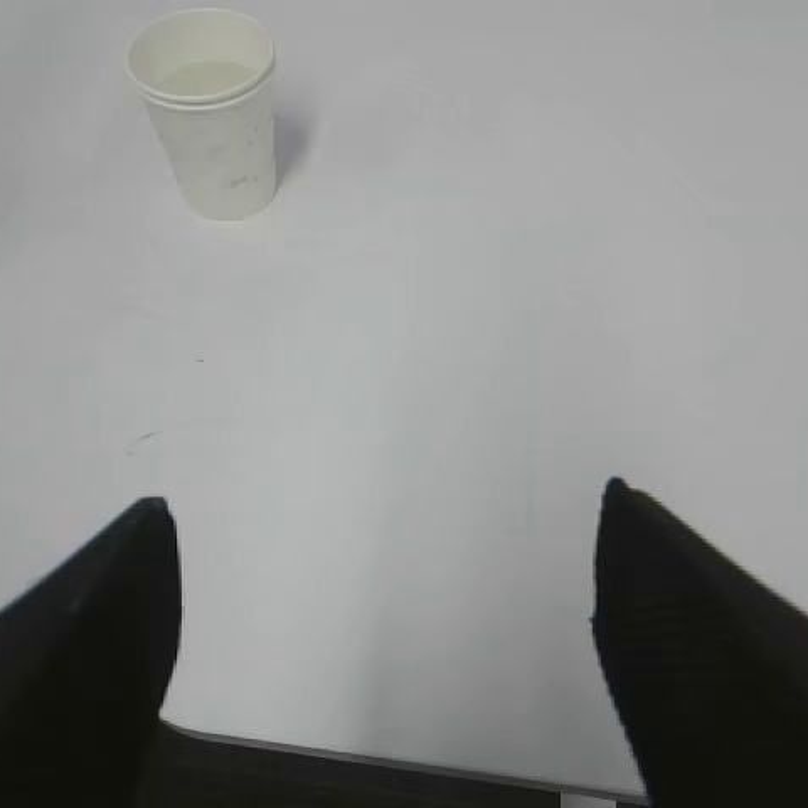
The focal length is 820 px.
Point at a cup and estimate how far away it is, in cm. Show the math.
Pixel: (199, 63)
Opposite edges: (150, 114), (273, 114)
Apparent size = 273 - 150 = 123 px
Actual size ≈ 6.0 cm
Distance = focal length × actual size / apparent size = 820 × 6.0 / 123 = 40.0 cm
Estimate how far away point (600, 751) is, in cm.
31.1
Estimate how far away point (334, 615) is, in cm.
33.9
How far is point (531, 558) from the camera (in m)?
0.354
